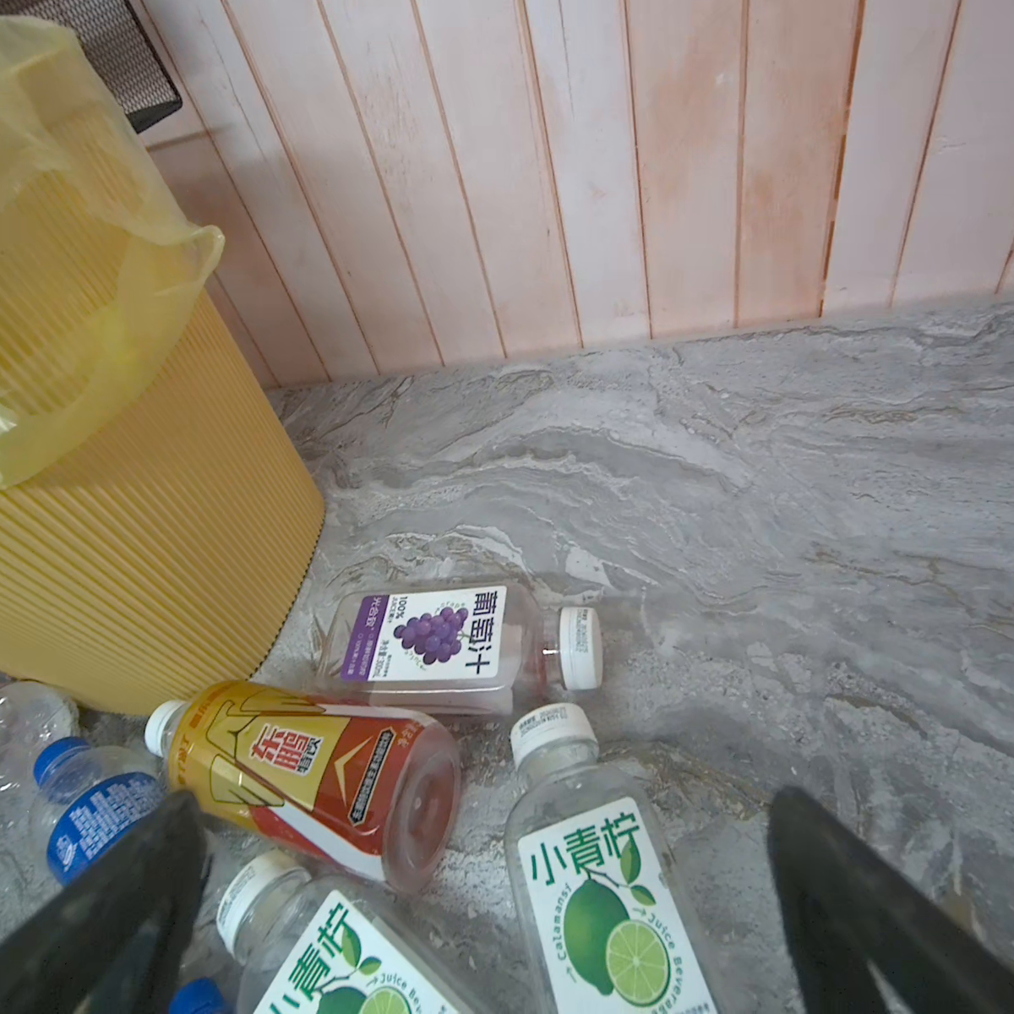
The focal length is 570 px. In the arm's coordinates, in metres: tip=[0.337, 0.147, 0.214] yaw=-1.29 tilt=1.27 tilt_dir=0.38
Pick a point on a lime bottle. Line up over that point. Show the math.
Lime bottle: at (599, 896)
Going straight down, the gripper lands at: (613, 971)
Offset right in the image ≈ -0.001 m
Offset up in the image ≈ 0.021 m
Image right, in the arm's axes = (cos(yaw), sin(yaw)) = (cos(-1.29), sin(-1.29)) = (0.277, -0.961)
Image up, in the arm's axes = (-sin(yaw), cos(yaw)) = (0.961, 0.277)
Move = offset right × image right + offset up × image up = -0.001 × (0.277, -0.961) + 0.021 × (0.961, 0.277) = (0.020, 0.007) m
Goal = tip + move = (0.337, 0.147) + (0.020, 0.007) = (0.357, 0.154) m
Length of the move = √(0.020² + 0.007²) = 0.021 m
Lined up before the move (within 0.02 m)? 0.021 ≥ 0.02, so no
